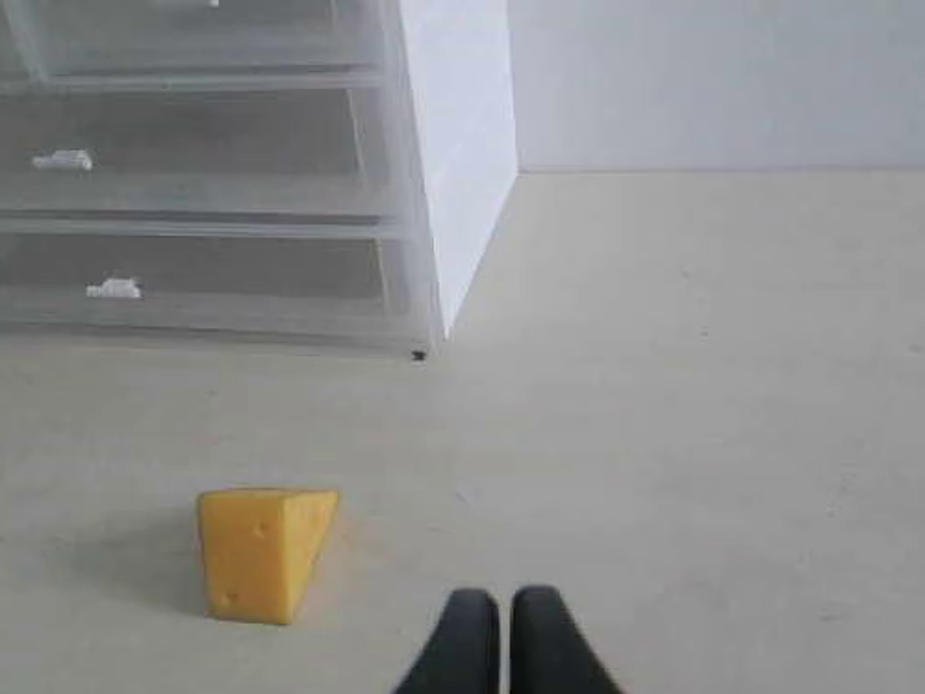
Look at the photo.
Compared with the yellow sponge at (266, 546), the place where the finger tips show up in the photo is lower.
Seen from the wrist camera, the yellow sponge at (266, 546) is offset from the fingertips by 8.8 cm to the left.
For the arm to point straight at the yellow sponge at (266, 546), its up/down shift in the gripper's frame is 9.4 cm down.
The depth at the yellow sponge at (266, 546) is 33.8 cm.
